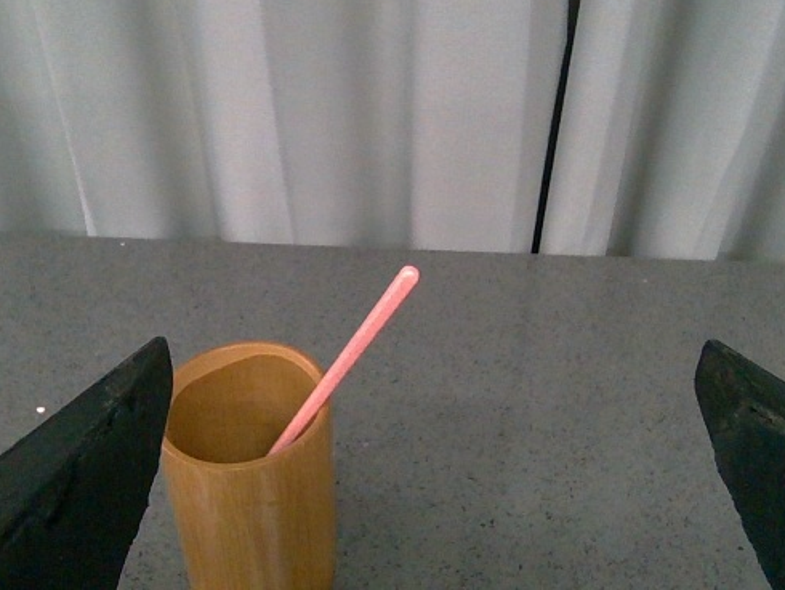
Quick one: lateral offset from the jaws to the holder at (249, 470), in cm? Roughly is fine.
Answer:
It comes to 6 centimeters to the left.
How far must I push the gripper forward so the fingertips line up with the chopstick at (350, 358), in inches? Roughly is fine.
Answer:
The chopstick at (350, 358): 5 inches.
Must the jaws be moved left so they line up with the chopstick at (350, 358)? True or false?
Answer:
true
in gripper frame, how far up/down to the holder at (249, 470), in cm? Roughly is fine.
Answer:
Move 15 centimeters down.
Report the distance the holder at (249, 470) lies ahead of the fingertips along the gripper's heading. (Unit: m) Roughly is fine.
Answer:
0.10 meters from the fingertips.
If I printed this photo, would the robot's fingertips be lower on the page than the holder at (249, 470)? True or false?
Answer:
False.
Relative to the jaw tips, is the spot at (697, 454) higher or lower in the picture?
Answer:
The spot at (697, 454) is lower in the picture.
